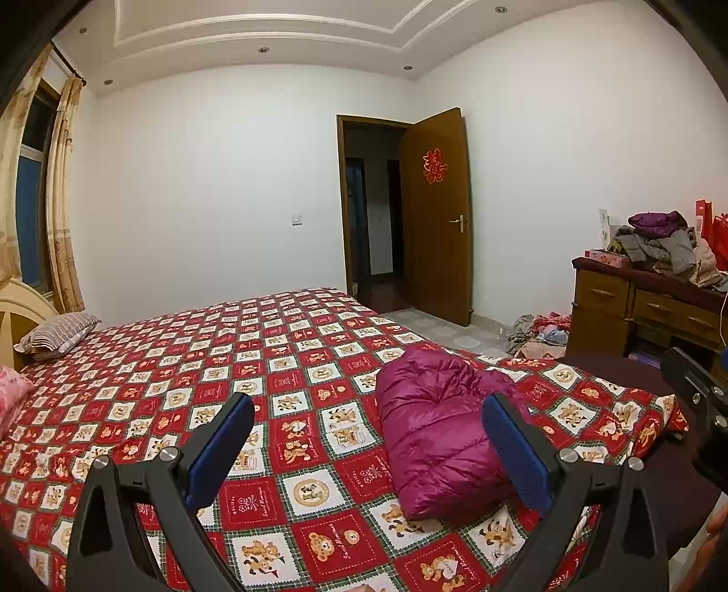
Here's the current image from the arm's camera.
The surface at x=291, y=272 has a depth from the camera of 2.27 m.
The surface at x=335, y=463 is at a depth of 0.42 m.
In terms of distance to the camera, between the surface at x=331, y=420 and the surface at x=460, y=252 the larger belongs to the surface at x=460, y=252.
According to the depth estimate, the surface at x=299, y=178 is 2.14 m from the camera.
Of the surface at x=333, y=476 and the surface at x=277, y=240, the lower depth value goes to the surface at x=333, y=476.
